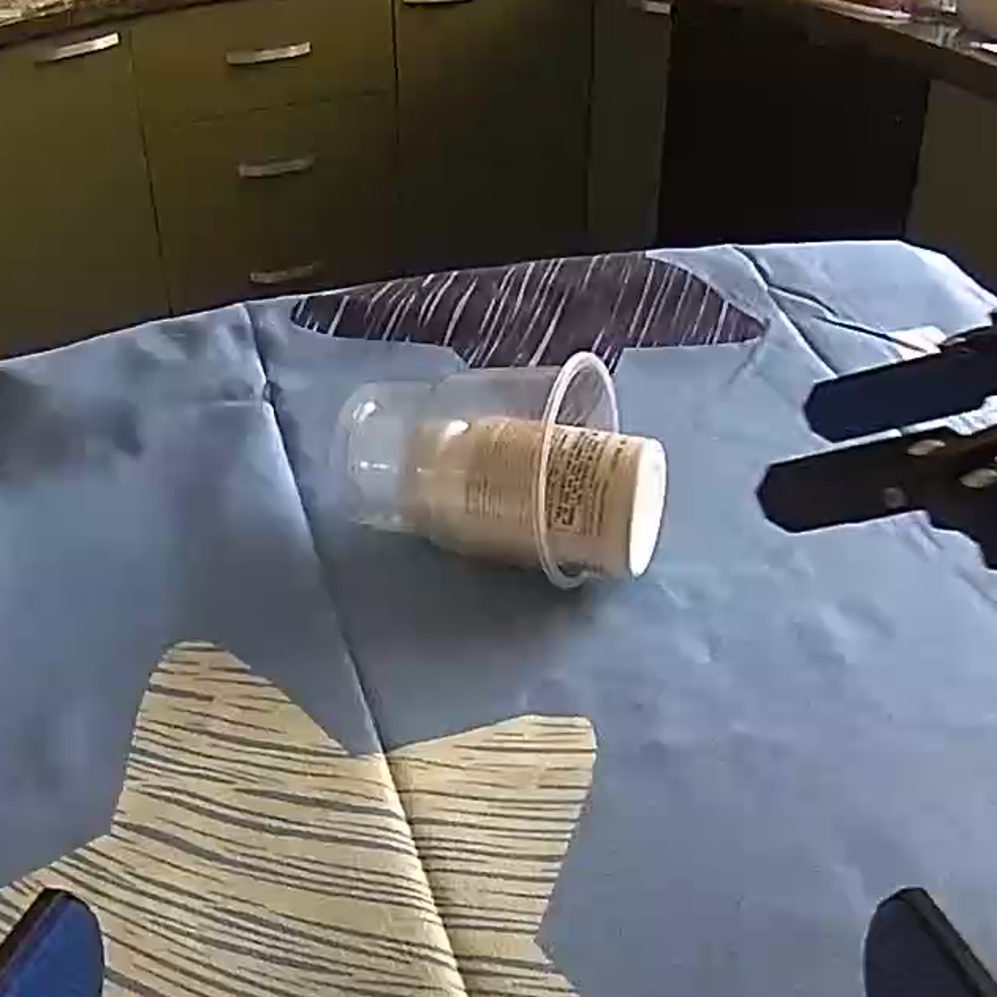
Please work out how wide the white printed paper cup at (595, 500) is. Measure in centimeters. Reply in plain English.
The physical width of the white printed paper cup at (595, 500) comes out to 6.7 centimeters.
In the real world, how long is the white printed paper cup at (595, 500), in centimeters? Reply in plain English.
The length of the white printed paper cup at (595, 500) is about 10.7 centimeters.
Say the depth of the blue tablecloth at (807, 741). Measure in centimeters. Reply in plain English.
From the viewpoint of this photo, the blue tablecloth at (807, 741) is 28.4 centimeters away.
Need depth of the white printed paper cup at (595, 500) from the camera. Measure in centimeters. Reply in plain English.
Seen from the camera, the white printed paper cup at (595, 500) lies at a depth of 29.4 centimeters.
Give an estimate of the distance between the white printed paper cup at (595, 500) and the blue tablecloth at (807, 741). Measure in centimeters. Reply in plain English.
The estimated distance from the blue tablecloth at (807, 741) to the white printed paper cup at (595, 500) is 9.8 centimeters.
